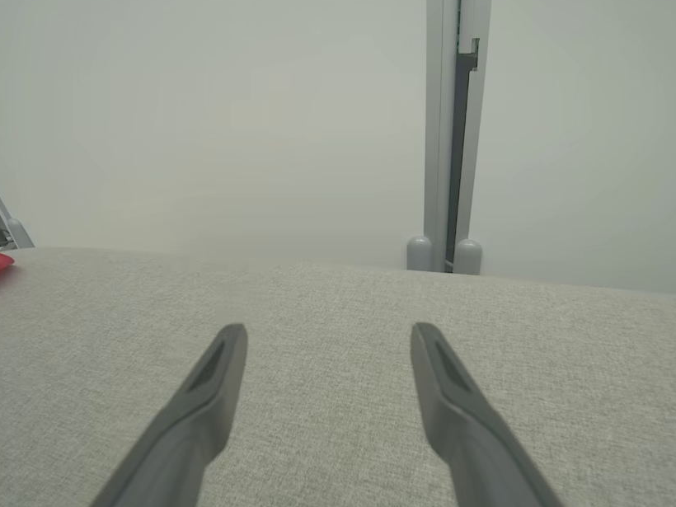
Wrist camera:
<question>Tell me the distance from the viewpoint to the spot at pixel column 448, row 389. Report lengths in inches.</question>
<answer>3.2</answer>
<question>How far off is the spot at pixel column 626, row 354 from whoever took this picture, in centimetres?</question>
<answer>22.6</answer>
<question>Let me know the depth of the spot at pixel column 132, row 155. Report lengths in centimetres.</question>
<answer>75.5</answer>
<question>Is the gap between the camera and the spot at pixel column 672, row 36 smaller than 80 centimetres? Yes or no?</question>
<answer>Yes.</answer>
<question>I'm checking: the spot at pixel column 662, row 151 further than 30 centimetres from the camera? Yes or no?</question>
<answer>Yes.</answer>
